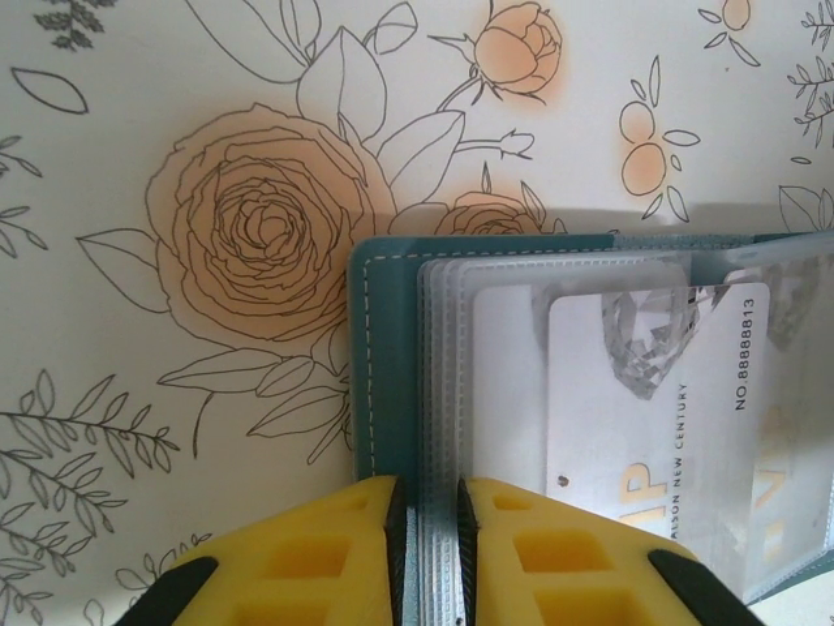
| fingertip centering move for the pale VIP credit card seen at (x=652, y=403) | Right by 1.8 in, up by 0.4 in. |
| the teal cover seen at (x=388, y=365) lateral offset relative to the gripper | Left by 0.3 in. |
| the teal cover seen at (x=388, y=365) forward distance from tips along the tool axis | 0.3 in. |
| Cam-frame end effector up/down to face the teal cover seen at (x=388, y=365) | Up. |
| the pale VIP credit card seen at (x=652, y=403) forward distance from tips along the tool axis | 0.6 in. |
